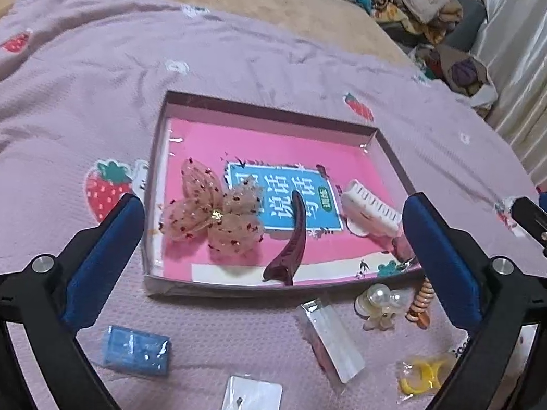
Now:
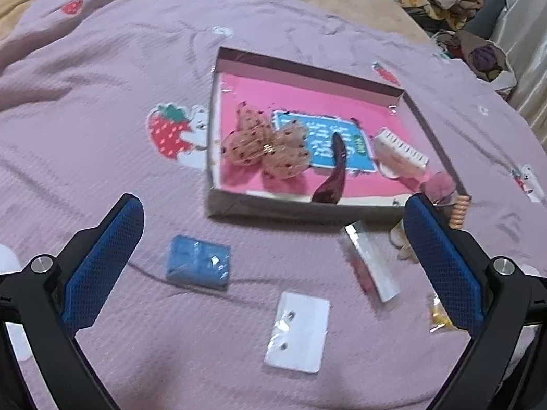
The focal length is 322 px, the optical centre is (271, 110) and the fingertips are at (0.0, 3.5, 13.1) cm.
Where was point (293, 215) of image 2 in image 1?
[242, 295]
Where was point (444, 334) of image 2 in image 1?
[413, 403]
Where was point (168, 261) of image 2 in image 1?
[104, 351]
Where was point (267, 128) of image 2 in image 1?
[215, 191]
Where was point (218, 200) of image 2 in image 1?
[155, 283]
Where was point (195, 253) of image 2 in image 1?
[130, 345]
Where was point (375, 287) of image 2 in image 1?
[334, 368]
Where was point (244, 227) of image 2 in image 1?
[188, 308]
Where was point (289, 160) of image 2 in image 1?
[236, 236]
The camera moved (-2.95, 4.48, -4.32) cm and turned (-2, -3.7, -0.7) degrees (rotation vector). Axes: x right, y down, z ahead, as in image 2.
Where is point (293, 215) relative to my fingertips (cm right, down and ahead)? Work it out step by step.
In image 1: (242, 295)
Lens distortion: too large to triangulate
Estimated depth ~ 26.8 cm
Right of the camera ~ 1.9 cm
Down from the camera ~ 9.1 cm
Offset = (right, down, depth) - fingertips = (1.9, 9.1, 26.8) - (0.0, 3.5, 13.1) = (1.9, 5.6, 13.7) cm
Between the fingers? no
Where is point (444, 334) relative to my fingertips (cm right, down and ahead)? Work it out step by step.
In image 1: (413, 403)
Lens distortion: too large to triangulate
Estimated depth ~ 22.2 cm
Right of the camera ~ 16.8 cm
Down from the camera ~ 21.8 cm
Offset = (right, down, depth) - fingertips = (16.8, 21.8, 22.2) - (0.0, 3.5, 13.1) = (16.8, 18.3, 9.1) cm
Between the fingers? no
